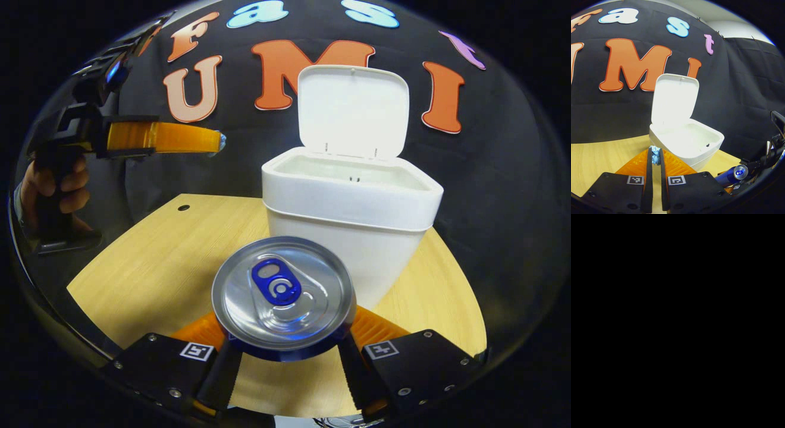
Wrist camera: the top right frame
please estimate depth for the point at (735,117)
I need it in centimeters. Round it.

76 centimeters

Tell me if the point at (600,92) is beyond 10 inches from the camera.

yes

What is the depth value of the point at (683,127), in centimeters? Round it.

38 centimeters

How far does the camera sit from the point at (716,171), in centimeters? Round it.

38 centimeters

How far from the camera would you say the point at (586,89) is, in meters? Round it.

0.27 meters

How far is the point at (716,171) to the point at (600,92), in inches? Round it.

30 inches

